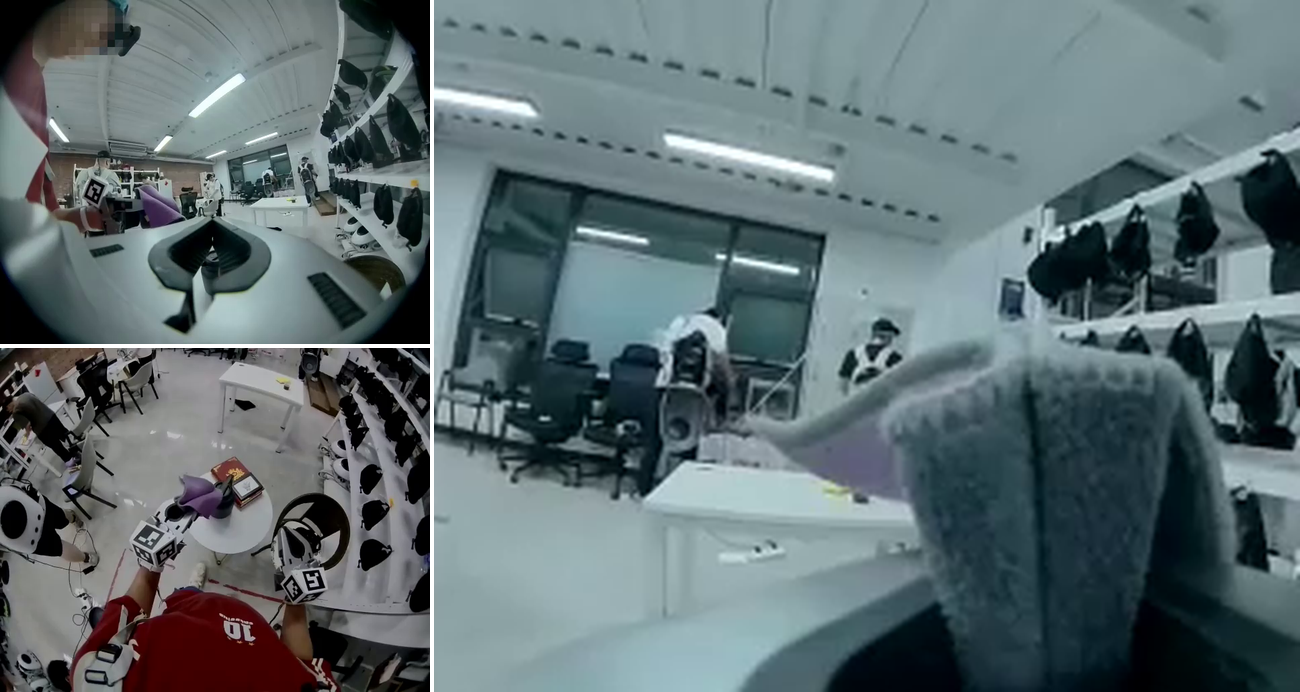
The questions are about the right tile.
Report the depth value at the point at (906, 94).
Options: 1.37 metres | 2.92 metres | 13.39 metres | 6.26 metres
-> 2.92 metres
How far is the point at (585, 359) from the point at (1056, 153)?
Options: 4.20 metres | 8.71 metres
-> 4.20 metres
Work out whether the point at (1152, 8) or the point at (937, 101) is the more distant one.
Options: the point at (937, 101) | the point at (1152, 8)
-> the point at (937, 101)
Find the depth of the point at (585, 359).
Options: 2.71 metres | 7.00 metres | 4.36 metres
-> 4.36 metres
